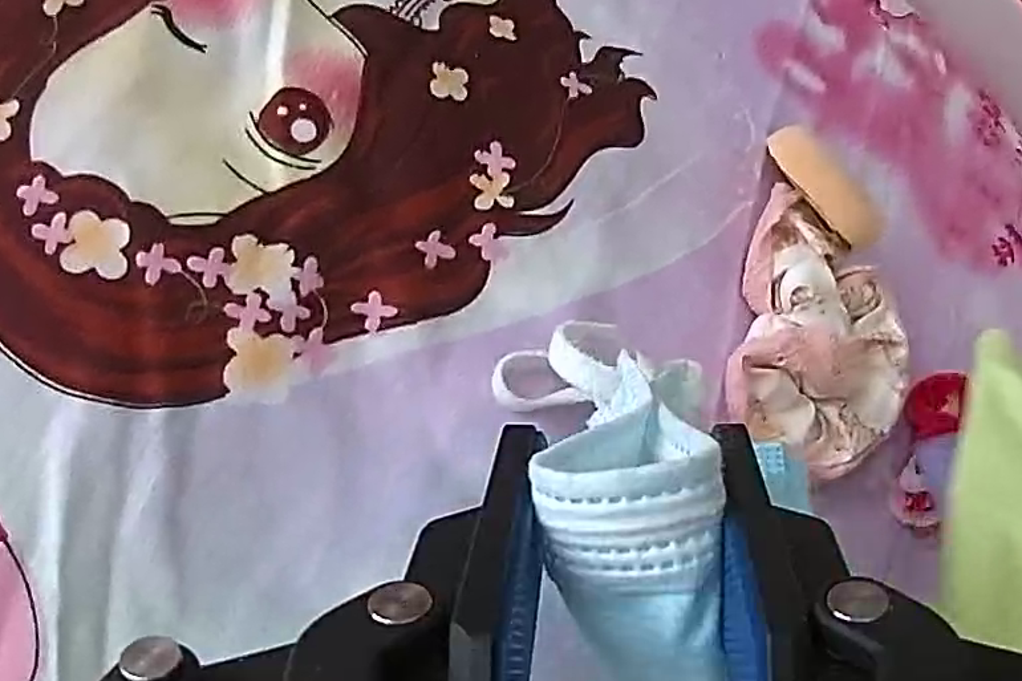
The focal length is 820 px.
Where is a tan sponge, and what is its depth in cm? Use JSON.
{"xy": [828, 179], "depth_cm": 25.4}
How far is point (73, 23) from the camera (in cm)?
17.0
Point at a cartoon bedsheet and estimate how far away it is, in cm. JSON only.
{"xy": [89, 73], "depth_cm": 16.9}
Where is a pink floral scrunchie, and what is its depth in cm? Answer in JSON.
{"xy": [819, 359], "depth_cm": 23.0}
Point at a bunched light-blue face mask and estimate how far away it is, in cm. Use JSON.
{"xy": [640, 531], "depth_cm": 9.5}
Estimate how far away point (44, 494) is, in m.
0.132
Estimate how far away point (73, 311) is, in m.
0.150
